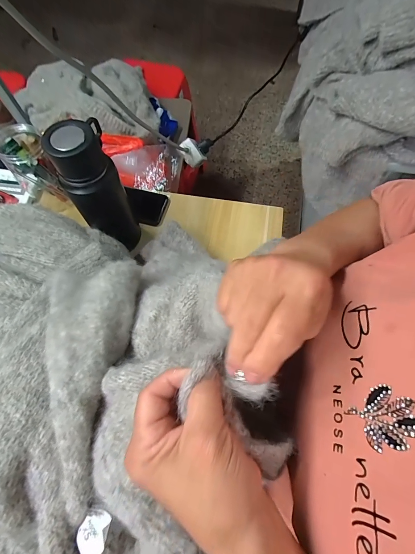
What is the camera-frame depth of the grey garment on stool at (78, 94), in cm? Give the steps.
Edges: (15, 97), (152, 105)
Physical size across the view ≈ 40.3 cm
Size in the image = √((152 − 15)² + (105 − 97)²) = 137 px
Focal length ≈ 270 px
Distance from the camera = focal length × physical size ÷ size in the image = 270 × 40.3 ÷ 137 = 79.4 cm
